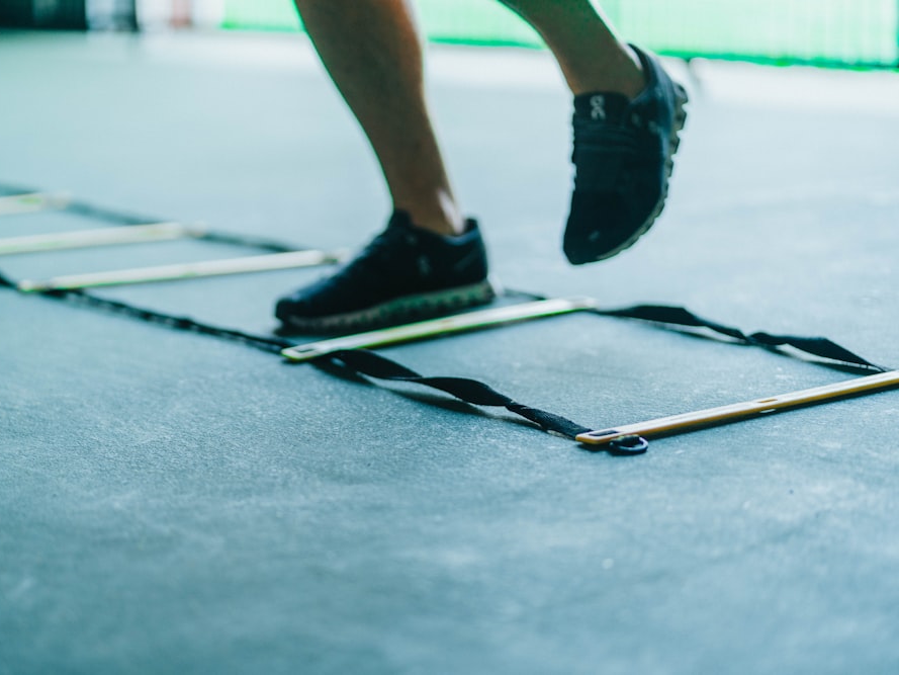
What's the span of the shoe sole at column 399, row 310 along its longest direction? Use a full sentence.
The real-world length of the shoe sole at column 399, row 310 comes to approximately 0.27 meters.
What's the span of the black sneaker at column 621, row 164 along its longest direction? Use a full sentence.
The real-world length of the black sneaker at column 621, row 164 comes to approximately 0.26 meters.
0.3 meters wide hole, the black sneaker at column 621, row 164 pass or not
Return a boolean.
true
depth of the black sneaker at column 621, row 164
Use a full sentence.
The black sneaker at column 621, row 164 has a depth from the camera of 2.36 meters.
Tell me the distance between the black sneaker at column 621, row 164 and the shoe sole at column 399, row 310. Use a full sentence.
Between the black sneaker at column 621, row 164 and the shoe sole at column 399, row 310, the distance is 0.37 meters.
Give me the range from the camera to the shoe sole at column 399, row 310. Use a full sentence.
From the viewpoint of this photo, the shoe sole at column 399, row 310 is 2.55 meters away.
